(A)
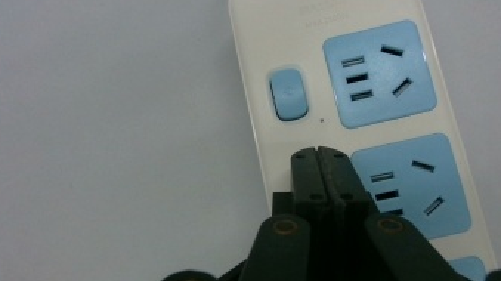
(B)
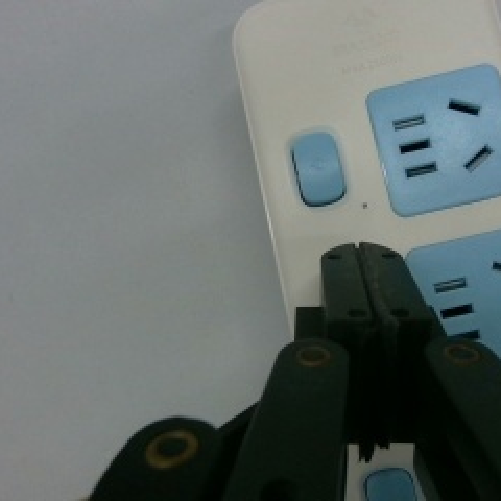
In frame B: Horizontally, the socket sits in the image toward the right.
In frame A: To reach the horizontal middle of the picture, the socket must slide left.
